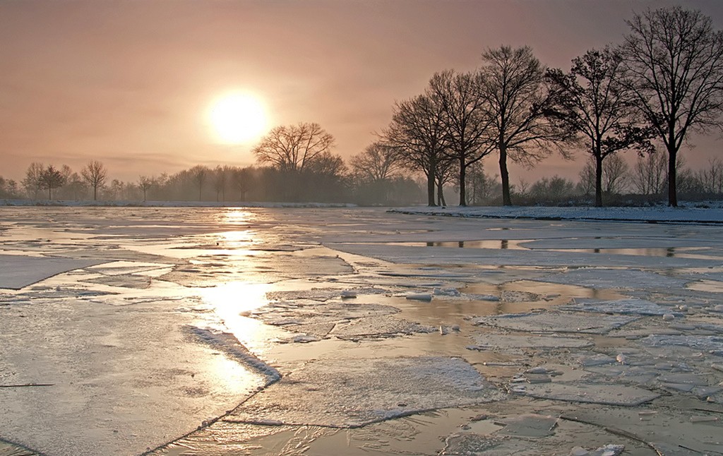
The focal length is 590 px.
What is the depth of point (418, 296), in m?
6.262
